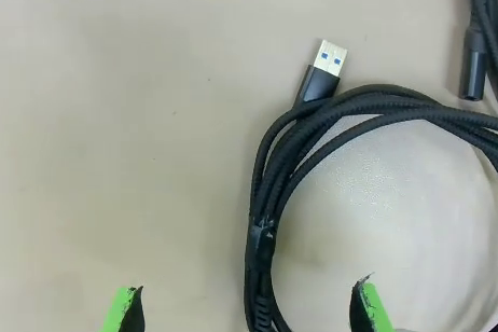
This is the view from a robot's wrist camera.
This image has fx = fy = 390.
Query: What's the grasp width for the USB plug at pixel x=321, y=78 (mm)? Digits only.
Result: 14
